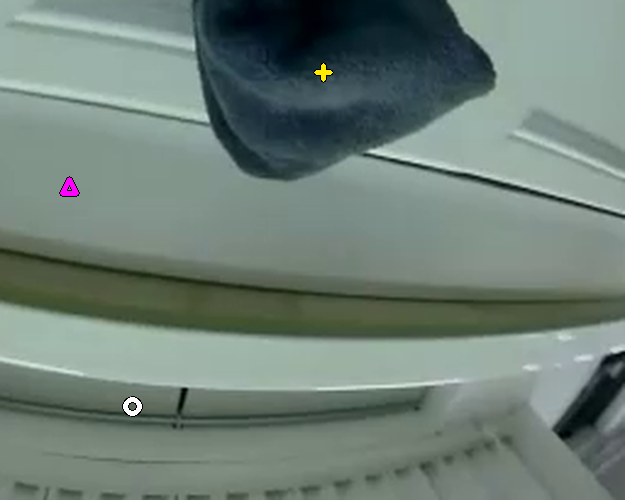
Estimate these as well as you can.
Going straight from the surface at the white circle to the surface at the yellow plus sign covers 2.174 metres.
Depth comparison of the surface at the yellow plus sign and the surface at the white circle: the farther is the surface at the white circle.
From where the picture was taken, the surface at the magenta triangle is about 0.156 metres away.
